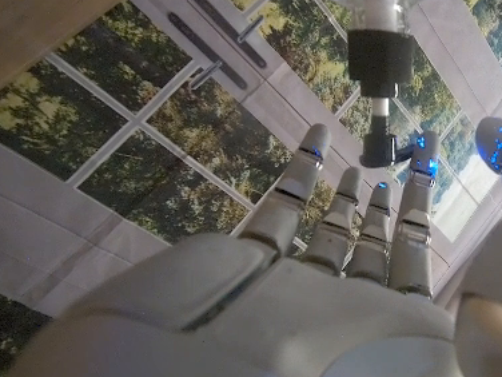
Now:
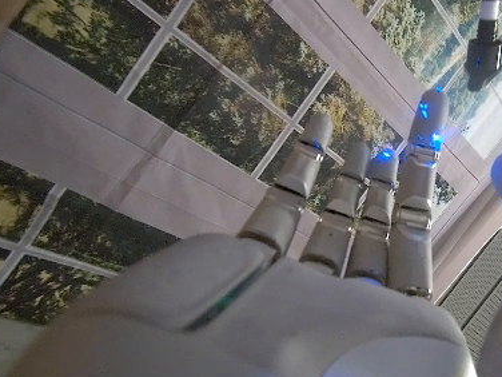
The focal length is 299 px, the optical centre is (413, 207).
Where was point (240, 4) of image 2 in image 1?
[214, 103]
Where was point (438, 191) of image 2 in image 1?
hidden
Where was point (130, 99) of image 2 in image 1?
[80, 187]
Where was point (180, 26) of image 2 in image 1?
[149, 120]
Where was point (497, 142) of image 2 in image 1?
[463, 225]
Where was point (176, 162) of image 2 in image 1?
[120, 251]
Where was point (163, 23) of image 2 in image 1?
[132, 118]
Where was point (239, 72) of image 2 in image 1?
[204, 162]
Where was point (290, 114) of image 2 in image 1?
[253, 201]
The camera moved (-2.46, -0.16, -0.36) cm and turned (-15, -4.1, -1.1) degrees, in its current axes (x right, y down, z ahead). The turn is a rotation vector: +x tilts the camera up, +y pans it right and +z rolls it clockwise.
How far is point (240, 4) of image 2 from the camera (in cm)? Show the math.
Same point in image 1: (214, 103)
Lens distortion: small, but non-square pixels can throw off triangulation
Depth ≈ 44.3 cm
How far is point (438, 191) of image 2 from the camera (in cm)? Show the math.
Same point in image 1: hidden, so can't triangulate
Depth ≈ 72.7 cm
